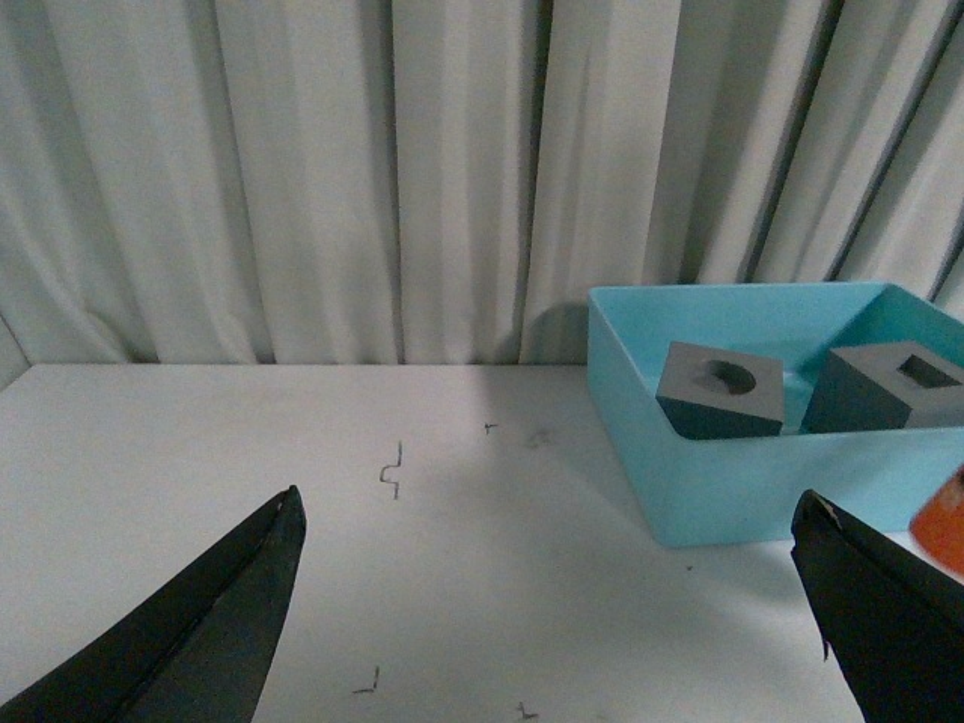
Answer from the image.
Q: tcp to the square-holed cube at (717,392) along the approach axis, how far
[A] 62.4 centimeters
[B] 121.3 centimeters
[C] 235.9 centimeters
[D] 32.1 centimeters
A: D
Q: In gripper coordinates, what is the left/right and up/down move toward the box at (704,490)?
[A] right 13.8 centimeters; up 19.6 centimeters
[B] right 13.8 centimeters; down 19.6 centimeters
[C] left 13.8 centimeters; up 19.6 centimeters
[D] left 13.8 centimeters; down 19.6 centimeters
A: B
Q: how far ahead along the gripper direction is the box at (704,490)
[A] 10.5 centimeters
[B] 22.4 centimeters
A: B
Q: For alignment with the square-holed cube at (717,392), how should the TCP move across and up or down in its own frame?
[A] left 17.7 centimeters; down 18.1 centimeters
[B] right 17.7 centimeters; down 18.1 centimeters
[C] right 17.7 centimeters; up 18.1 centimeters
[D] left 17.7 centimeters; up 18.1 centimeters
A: B
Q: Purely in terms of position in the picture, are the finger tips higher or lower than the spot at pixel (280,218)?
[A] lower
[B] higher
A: A
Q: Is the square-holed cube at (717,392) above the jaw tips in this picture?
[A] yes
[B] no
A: A
